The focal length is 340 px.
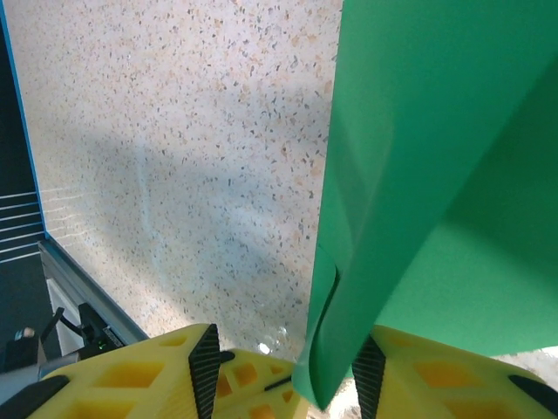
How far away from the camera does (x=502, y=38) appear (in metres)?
0.097

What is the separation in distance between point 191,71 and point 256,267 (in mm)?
121

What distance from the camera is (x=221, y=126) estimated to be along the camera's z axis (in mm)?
192

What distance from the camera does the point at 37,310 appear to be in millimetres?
626

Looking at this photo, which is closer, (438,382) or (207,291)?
(438,382)

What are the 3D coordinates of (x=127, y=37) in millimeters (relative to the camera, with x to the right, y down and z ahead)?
(-109, -125, 242)

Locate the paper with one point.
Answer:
(418, 175)

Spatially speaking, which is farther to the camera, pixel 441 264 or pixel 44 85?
pixel 44 85

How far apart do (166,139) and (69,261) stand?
0.365 meters

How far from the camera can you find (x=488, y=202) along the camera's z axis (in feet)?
0.355

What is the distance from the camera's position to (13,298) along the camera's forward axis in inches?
23.33

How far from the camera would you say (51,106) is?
39.5cm

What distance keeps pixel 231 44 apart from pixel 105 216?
24.9cm

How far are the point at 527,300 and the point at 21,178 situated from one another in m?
0.677

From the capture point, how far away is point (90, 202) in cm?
37.2

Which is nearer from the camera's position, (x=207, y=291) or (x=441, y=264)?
(x=441, y=264)

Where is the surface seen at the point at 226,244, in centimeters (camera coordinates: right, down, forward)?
(-3.4, 2.0, 21.4)

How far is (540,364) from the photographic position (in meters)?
0.110
